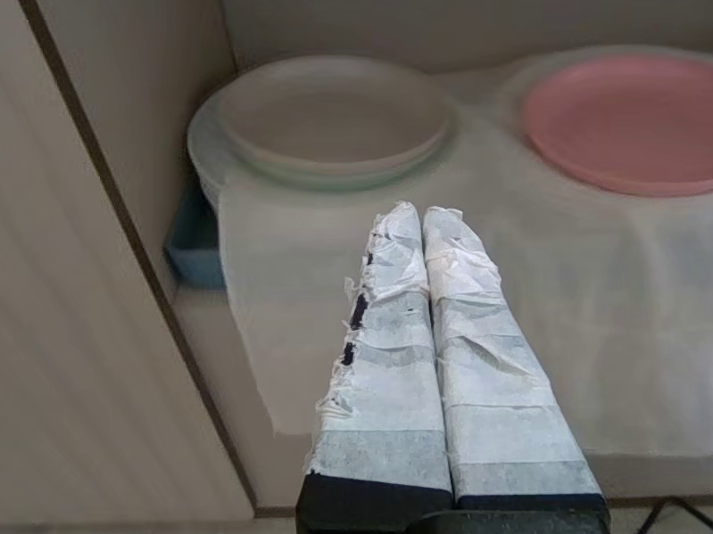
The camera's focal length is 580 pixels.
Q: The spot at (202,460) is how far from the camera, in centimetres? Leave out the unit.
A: 59.1
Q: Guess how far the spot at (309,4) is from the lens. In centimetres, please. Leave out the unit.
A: 64.5
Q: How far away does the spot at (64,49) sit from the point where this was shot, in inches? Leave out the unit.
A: 12.8
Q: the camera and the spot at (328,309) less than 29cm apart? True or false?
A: false
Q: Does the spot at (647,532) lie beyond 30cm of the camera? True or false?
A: true
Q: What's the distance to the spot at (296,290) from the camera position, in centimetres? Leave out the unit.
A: 45.3
